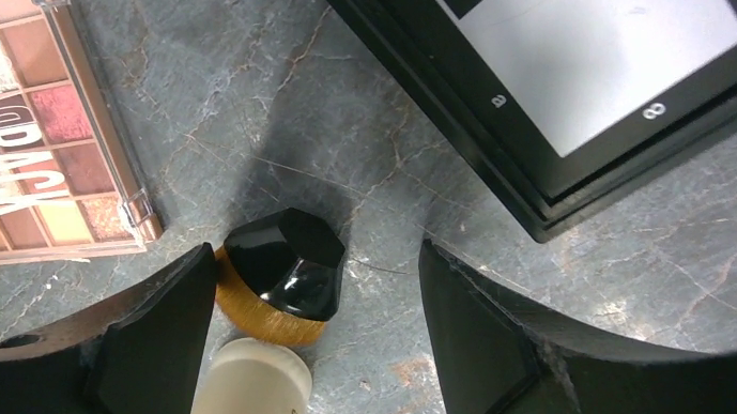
**Question:** Is a small leftward camera yaw a good way to centre the eyeshadow palette at x=8, y=185?
**Answer:** Yes.

**Question:** A person stands in front of the camera, facing it. Which of their hands, right or left, is farther from the eyeshadow palette at x=8, y=185?
**Answer:** Left.

